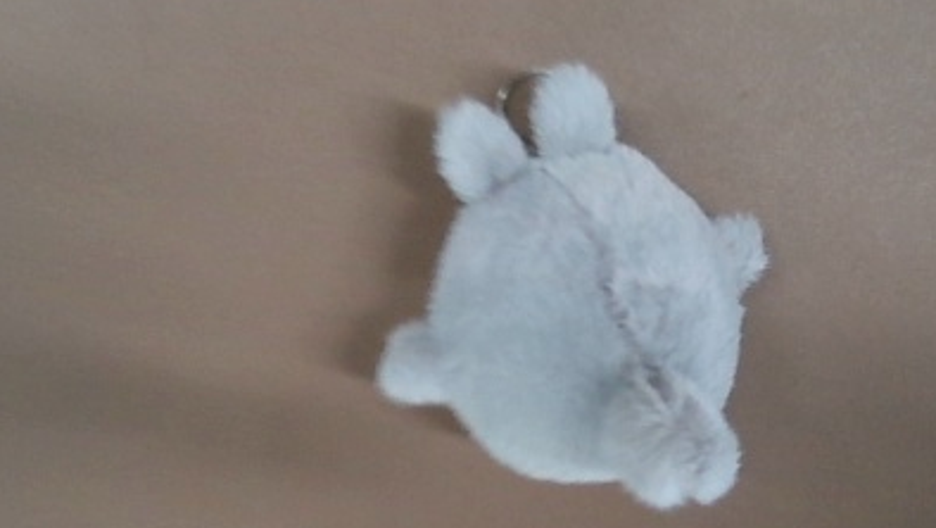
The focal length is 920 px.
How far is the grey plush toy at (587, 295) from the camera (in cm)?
25.4
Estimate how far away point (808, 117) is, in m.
0.290
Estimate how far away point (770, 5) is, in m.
0.280
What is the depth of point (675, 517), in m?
0.322
